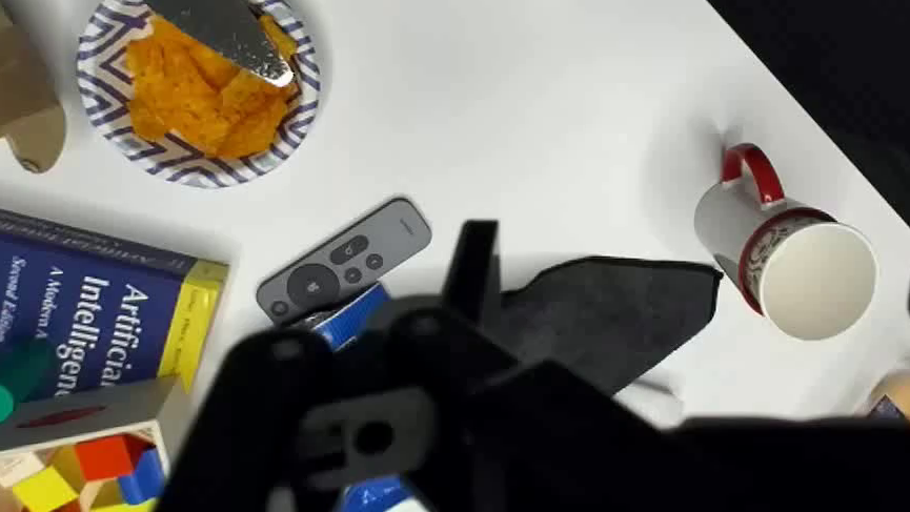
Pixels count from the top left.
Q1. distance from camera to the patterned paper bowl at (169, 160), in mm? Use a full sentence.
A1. The estimated depth of the patterned paper bowl at (169, 160) from the camera is 537 mm.

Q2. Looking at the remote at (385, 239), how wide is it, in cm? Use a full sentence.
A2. The remote at (385, 239) is approximately 4.8 cm in width.

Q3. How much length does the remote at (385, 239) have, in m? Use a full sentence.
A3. The true length of the remote at (385, 239), not its pixel size, is 0.141 m.

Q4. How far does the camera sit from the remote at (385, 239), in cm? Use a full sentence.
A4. The camera sees the remote at (385, 239) at a depth of 60.2 cm.

